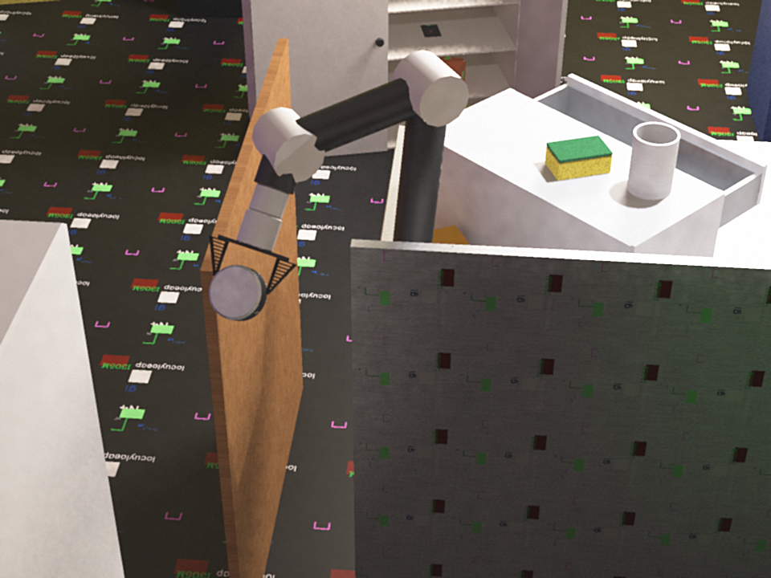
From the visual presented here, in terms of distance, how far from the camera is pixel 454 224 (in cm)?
245.7

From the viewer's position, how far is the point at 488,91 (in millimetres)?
4242

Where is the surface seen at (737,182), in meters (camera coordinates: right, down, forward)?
(0.626, -0.189, 2.414)

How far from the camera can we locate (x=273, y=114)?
2.08 meters

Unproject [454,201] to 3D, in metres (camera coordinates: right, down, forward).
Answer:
(0.123, -0.156, 2.432)

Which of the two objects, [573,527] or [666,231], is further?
[573,527]

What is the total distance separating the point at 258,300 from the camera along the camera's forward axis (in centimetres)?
205.7

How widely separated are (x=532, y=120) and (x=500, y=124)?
6.1cm

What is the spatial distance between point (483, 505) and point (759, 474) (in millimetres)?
467

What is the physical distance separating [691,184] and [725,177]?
171 mm

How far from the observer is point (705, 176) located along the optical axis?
8.083ft

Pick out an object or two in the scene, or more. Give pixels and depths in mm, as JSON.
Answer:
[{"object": "can", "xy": [238, 293], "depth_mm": 2064}]

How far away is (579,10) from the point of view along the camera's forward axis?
200.44 inches

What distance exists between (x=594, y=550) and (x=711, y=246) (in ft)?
1.88

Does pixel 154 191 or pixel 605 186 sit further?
pixel 154 191

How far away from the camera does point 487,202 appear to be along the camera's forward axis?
2.36 m

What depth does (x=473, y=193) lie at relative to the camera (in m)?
2.38

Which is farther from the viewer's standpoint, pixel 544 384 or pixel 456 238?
pixel 456 238
